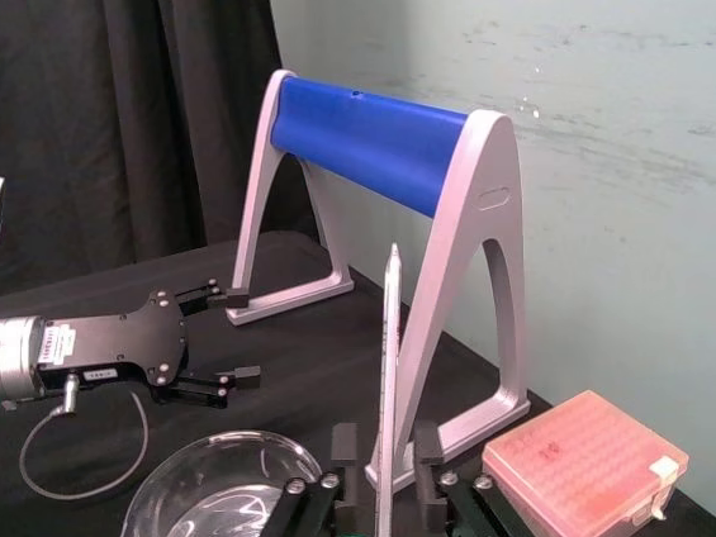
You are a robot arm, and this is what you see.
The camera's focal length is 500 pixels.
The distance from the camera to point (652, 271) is 24 in.
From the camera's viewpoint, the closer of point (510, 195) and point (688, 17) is point (510, 195).
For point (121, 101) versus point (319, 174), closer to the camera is point (319, 174).
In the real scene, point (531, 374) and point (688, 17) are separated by 22 in, point to point.
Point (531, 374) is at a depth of 34 in.
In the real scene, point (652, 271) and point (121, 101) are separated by 37 in, point to point.
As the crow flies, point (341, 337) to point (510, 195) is 12 in.
